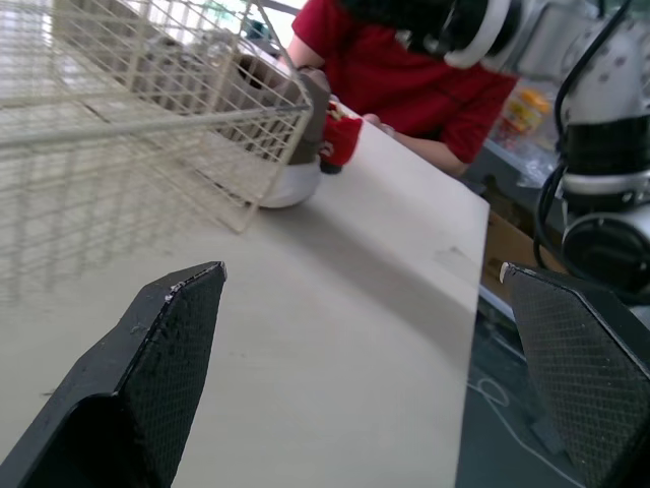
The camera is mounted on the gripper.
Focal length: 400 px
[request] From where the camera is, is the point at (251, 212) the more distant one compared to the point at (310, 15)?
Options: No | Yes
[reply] No
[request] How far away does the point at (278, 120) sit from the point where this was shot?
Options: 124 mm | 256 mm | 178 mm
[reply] 256 mm
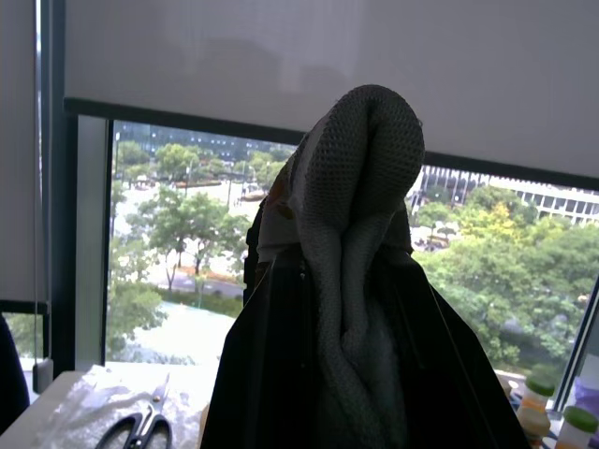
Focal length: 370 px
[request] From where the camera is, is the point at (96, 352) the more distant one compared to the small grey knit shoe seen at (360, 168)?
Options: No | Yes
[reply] Yes
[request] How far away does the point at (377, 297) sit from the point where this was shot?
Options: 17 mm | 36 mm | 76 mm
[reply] 76 mm
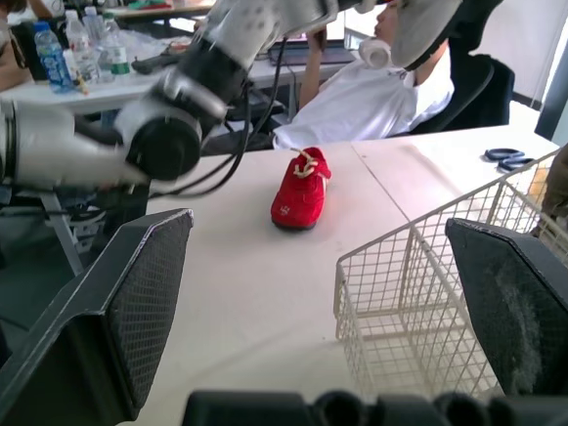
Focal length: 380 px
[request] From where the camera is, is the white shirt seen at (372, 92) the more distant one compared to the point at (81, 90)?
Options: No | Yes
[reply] No
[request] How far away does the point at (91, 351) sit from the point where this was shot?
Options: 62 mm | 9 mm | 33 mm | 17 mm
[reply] 62 mm
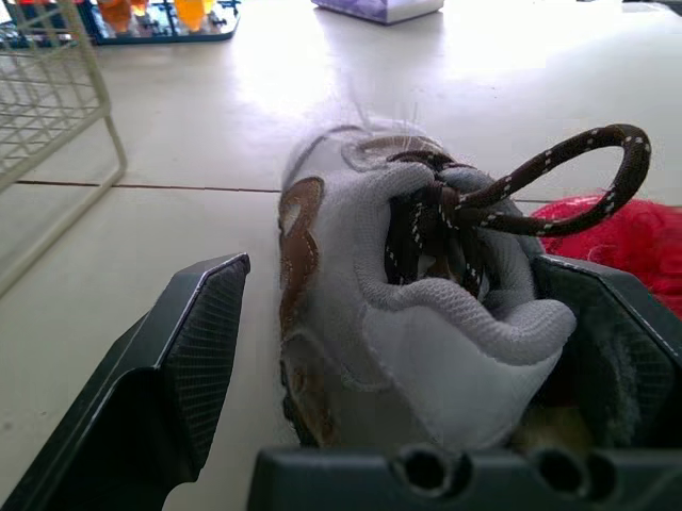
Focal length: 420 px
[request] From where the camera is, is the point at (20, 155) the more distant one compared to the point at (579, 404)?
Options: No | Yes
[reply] Yes
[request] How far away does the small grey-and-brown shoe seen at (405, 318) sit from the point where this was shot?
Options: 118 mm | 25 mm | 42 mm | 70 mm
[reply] 70 mm
